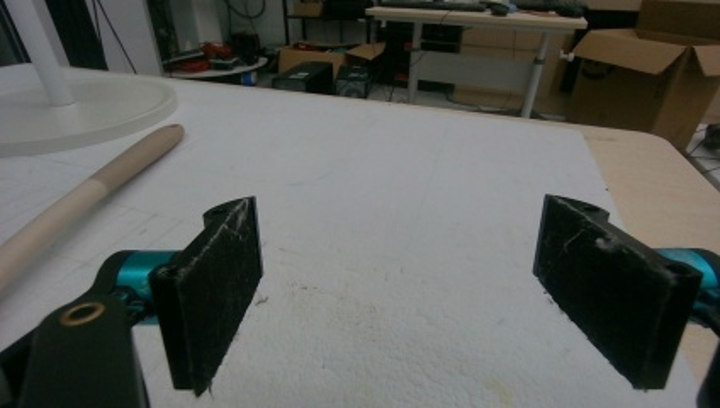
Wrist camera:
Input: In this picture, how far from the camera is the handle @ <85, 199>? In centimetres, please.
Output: 21.6 cm
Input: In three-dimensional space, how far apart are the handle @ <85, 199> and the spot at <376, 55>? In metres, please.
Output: 2.570 m
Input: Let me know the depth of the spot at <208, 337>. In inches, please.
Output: 2.7 in
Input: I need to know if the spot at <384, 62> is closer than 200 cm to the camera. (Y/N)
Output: N
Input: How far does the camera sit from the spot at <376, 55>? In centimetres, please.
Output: 255.7 cm
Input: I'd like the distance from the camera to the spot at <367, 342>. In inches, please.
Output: 6.0 in
